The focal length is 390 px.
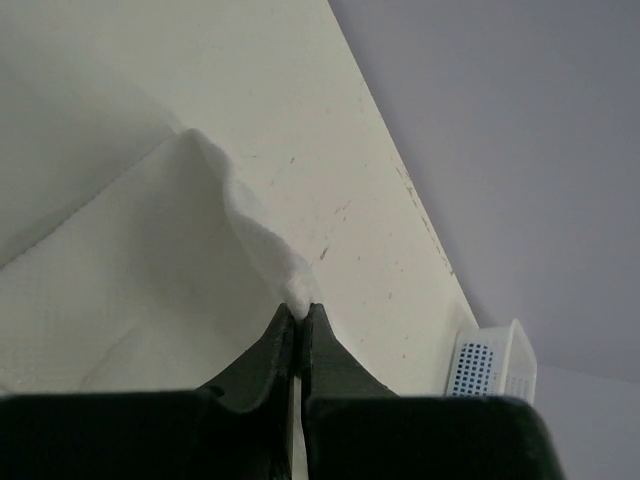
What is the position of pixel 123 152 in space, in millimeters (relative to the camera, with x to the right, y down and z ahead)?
(-124, -55, 236)

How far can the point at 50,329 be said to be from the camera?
209 millimetres

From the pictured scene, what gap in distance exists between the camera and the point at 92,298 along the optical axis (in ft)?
0.739

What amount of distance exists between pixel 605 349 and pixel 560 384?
0.209m

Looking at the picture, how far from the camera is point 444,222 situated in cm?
63.4

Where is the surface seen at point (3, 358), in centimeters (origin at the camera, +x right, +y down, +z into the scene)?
(-16.2, 5.8, 19.3)

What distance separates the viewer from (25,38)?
0.195 m

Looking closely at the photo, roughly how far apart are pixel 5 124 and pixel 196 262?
13.2 centimetres

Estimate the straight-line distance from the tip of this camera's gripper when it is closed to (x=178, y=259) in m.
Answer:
0.154

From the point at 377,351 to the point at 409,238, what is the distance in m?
0.168

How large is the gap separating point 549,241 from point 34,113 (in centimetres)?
61.9

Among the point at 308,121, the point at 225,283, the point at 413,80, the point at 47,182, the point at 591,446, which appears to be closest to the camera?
the point at 47,182

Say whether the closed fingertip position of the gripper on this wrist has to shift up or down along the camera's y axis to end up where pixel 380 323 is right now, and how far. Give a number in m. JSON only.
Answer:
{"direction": "down", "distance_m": 0.079}

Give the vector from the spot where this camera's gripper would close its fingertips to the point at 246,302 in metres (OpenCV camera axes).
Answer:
(-0.056, 0.023, 0.164)

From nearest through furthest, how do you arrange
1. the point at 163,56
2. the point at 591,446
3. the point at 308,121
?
1. the point at 163,56
2. the point at 308,121
3. the point at 591,446

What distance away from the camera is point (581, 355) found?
0.859 meters

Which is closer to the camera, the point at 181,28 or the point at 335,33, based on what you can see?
the point at 181,28

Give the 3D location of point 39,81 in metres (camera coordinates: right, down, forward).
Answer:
(-0.149, -0.084, 0.200)

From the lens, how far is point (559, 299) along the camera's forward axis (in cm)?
70.2

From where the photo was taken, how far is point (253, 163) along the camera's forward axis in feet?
1.051

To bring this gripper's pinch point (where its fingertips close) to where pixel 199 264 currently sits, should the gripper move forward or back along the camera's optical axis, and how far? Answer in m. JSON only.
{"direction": "forward", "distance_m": 0.133}

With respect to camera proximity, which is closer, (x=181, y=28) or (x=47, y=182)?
(x=47, y=182)

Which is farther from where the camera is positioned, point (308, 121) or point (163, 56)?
point (308, 121)

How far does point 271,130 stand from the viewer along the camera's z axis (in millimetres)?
335

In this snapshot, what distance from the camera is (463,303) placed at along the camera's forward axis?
77.7 centimetres

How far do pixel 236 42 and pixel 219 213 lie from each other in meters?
0.134

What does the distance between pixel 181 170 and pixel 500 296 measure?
2.261ft
